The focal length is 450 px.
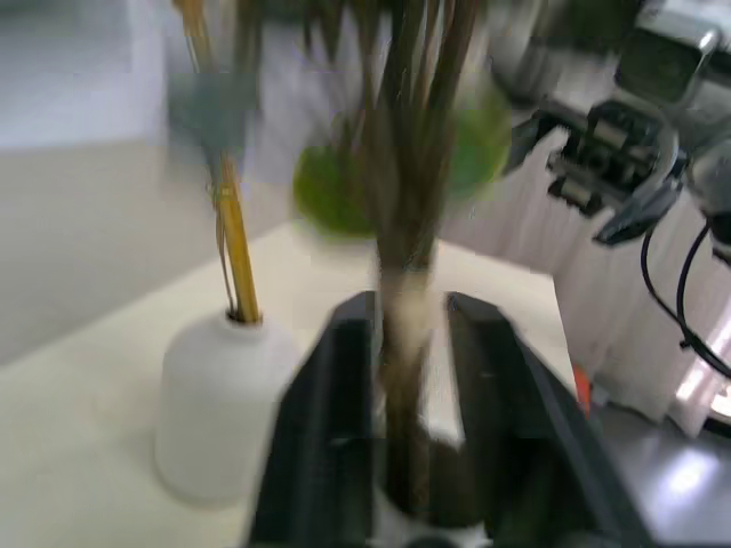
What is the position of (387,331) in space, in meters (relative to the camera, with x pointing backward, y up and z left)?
(-0.093, -0.012, -0.005)

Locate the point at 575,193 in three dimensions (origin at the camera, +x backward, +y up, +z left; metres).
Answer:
(-0.253, 0.047, -0.119)

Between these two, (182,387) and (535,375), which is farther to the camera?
(182,387)

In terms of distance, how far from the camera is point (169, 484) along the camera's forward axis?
0.229 meters

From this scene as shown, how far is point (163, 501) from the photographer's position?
221 mm

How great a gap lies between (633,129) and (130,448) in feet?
1.038

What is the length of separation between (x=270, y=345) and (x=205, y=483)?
3.21 inches

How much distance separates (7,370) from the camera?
27.2 centimetres

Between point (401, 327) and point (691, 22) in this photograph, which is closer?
point (401, 327)

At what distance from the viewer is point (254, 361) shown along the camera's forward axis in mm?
215

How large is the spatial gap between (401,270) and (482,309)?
0.018m

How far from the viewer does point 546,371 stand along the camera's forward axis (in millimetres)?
74

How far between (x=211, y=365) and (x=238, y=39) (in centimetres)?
14.5

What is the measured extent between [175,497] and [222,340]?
0.087m

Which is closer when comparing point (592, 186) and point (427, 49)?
point (427, 49)

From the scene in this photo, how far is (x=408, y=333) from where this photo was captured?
0.092 metres

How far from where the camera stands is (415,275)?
0.092 metres

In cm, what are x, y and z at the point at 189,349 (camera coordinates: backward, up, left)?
(-21.2, -3.5, 8.4)

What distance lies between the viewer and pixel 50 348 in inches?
11.72

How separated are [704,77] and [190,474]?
329 mm

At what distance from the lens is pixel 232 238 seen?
0.705 feet
